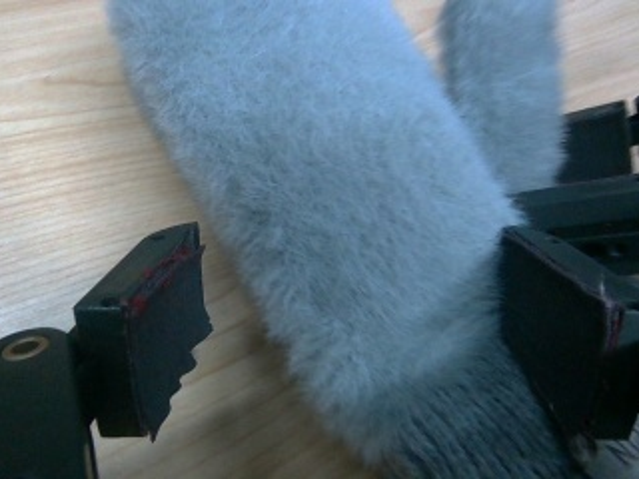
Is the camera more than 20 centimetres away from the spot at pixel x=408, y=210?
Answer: no
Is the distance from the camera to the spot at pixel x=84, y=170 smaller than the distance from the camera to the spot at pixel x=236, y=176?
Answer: no
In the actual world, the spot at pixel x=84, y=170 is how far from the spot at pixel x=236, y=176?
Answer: They're about 7.3 centimetres apart.
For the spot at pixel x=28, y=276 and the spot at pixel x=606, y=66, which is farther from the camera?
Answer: It would be the spot at pixel x=606, y=66.
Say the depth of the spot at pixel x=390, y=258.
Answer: I'd estimate 9.1 centimetres.
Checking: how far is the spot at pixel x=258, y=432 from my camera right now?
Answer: Estimated at 11.4 centimetres.
